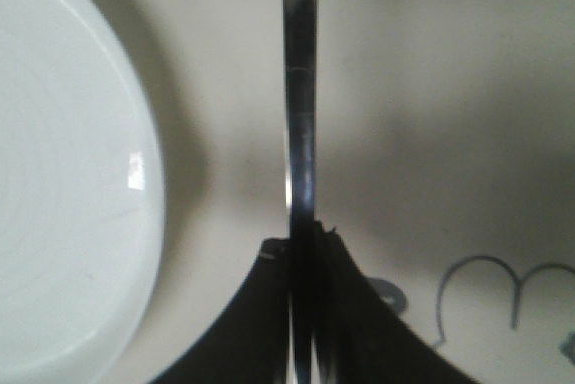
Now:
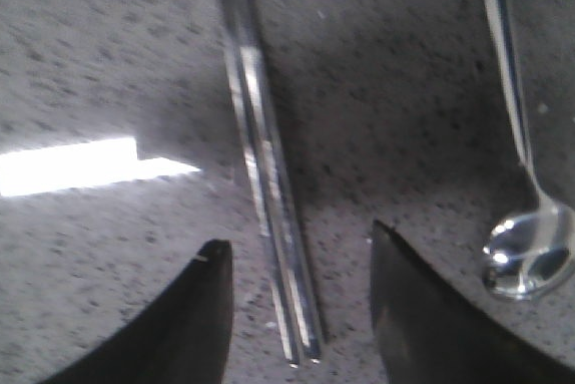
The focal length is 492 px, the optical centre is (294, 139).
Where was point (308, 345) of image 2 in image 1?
out of view
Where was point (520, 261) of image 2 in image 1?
out of view
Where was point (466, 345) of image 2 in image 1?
on the gripper
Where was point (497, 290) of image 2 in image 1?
out of view
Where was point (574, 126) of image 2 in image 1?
out of view
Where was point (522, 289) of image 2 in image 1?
out of view
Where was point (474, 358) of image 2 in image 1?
on the gripper
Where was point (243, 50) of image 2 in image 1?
out of view
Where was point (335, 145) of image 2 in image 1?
out of view
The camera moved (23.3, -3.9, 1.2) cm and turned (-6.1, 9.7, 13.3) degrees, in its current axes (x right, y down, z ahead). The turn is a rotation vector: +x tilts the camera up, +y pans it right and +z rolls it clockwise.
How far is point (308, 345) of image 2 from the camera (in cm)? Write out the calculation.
Match in image 1: out of view, so can't triangulate
Depth by eye ~ 18.1 cm
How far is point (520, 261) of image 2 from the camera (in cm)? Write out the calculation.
Match in image 1: out of view, so can't triangulate
Depth by eye ~ 17.6 cm
